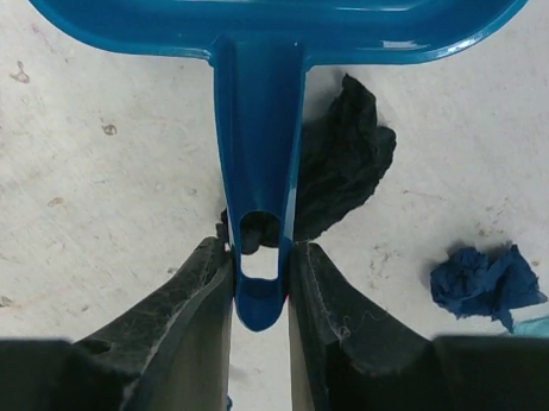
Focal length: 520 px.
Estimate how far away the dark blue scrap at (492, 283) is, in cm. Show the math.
Physical size ≈ 4.3 cm
Edge pixels: (455, 314), (523, 258)
Apparent size = √((523 - 455)² + (314 - 258)²) = 88 px
Distance from the camera = focal length × physical size / apparent size = 520 × 4.3 / 88 = 25.4 cm
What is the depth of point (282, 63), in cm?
11.4
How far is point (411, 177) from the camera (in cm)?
23.1
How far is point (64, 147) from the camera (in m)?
0.207
